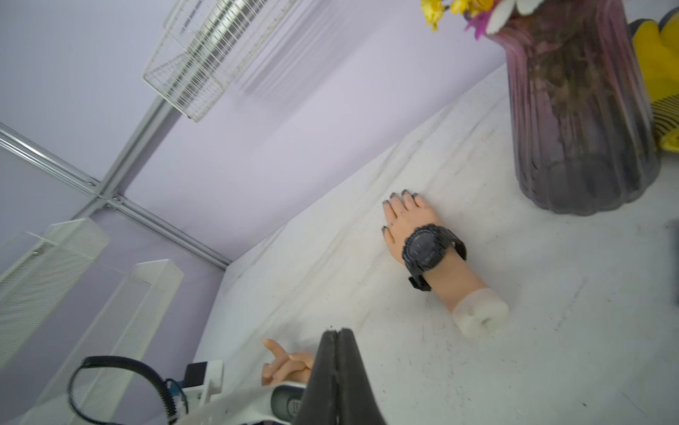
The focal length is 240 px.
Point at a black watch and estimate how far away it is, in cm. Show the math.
Position in the image: (425, 251)
Opposite edges: (409, 271), (452, 233)
Size in pixels = √((452 - 409)² + (271 - 233)²) = 57 px
Physical size ≈ 6.5 cm
Depth = focal length × physical size / size in pixels = 240 × 6.5 / 57 = 27.4 cm
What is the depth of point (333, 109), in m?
0.536
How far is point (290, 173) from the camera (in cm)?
63.2
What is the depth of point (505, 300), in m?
0.246
